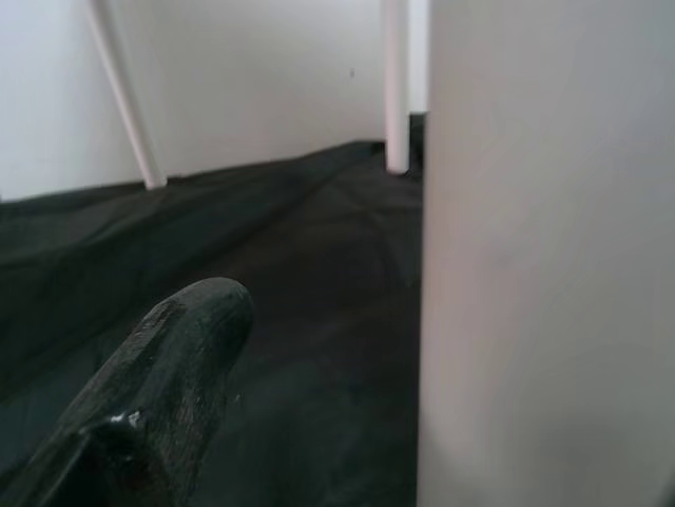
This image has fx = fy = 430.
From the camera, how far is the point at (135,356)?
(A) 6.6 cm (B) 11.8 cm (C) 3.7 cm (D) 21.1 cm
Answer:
(A)
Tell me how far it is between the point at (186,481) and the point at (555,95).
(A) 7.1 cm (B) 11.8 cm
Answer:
(A)
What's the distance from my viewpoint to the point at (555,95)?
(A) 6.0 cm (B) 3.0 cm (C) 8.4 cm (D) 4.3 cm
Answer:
(D)
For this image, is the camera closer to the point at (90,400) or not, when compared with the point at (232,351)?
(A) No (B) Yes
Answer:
(B)
